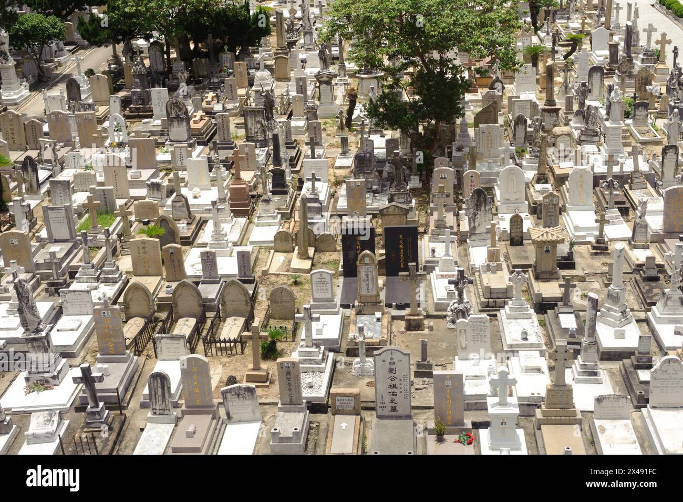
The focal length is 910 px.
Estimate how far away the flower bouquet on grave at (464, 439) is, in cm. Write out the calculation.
Opposite edges: (454, 439), (474, 439)
True size ≈ 34.7 cm
Size in pixels = 474 - 454 = 20 px
Depth = focal length × true size / size in pixels = 910 × 34.7 / 20 = 1578.9 cm
